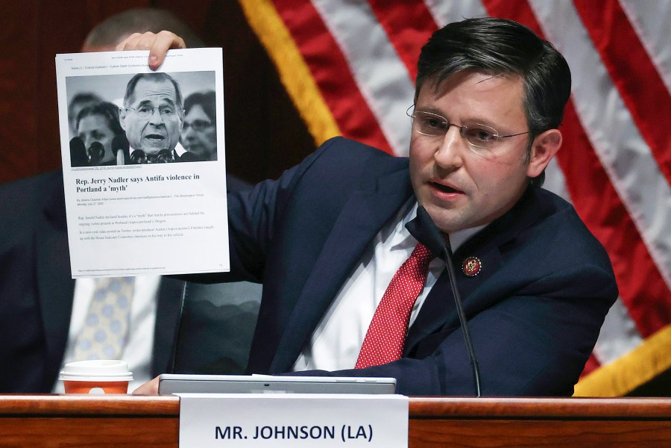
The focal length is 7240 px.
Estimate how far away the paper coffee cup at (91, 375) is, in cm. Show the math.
Edges: (58, 377), (133, 377)
Real span ≈ 9.9 cm
Apparent span = 133 - 58 = 75 px
Distance from the camera = focal length * real span / apparent span = 7240 * 9.9 / 75 = 955.7 cm
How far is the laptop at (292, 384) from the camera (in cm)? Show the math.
Edges: (158, 384), (397, 384)
Real span ≈ 31.4 cm
Apparent span = 397 - 158 = 239 px
Distance from the camera = focal length * real span / apparent span = 7240 * 31.4 / 239 = 951.2 cm
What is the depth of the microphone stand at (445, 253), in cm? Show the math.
Edges: (409, 220), (481, 394)
Real span ≈ 25.5 cm
Apparent span = sqrt((481 - 409)^2 + (394 - 220)^2) = 188 px
Distance from the camera = focal length * real span / apparent span = 7240 * 25.5 / 188 = 982.0 cm
